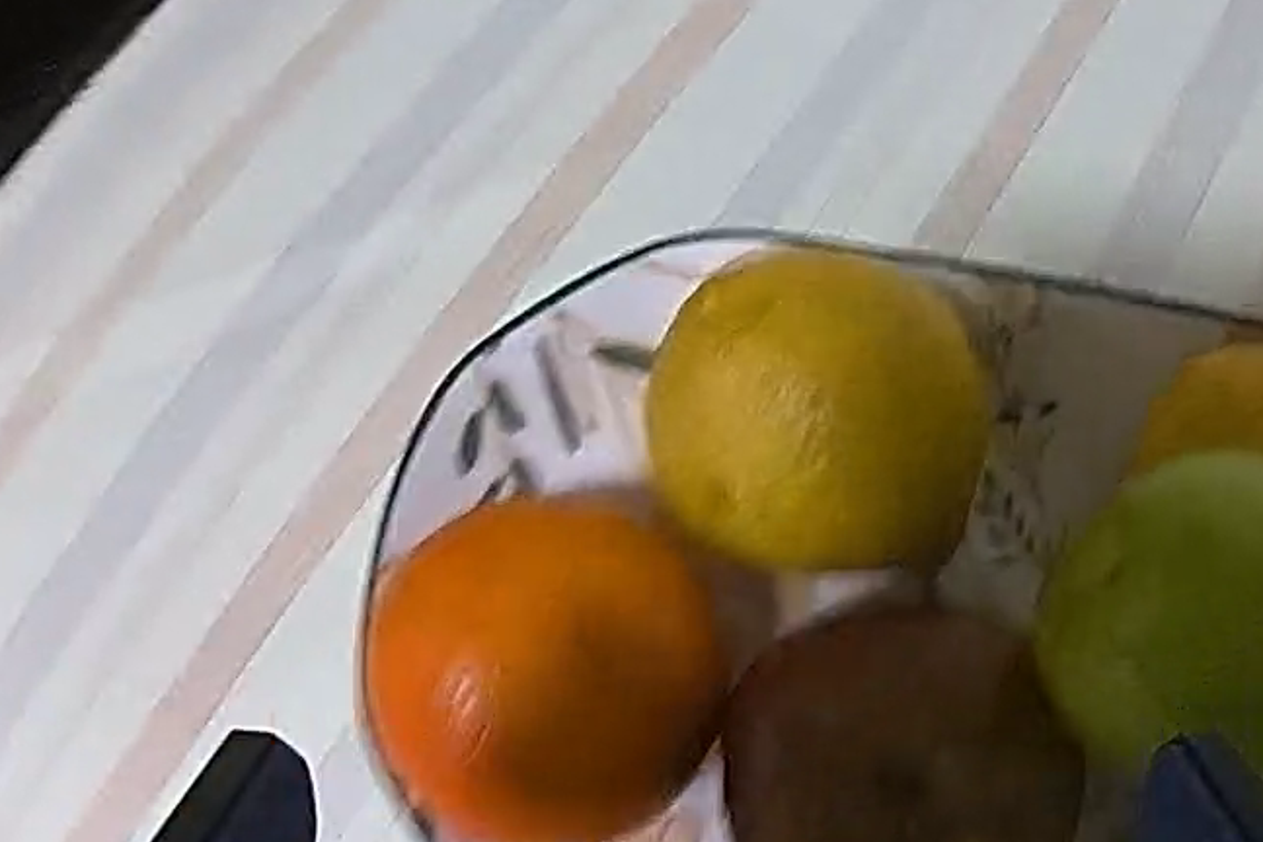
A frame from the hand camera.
The direction the green fruit at (1224, 605) must move sideways to be horizontally centred in the image is left.
With respect to the green fruit at (1224, 605), the brown fruit at (901, 772) is positioned to the left in the frame.
Toward the green fruit at (1224, 605), the yellow lemon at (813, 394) must move in the image in this vertical direction: down.
Moving the yellow lemon over to the green fruit at (1224, 605) requires a horizontal shift in the frame to the right.
In this shot, the vertical image direction of the yellow lemon with respect to the brown fruit at (901, 772) is up.
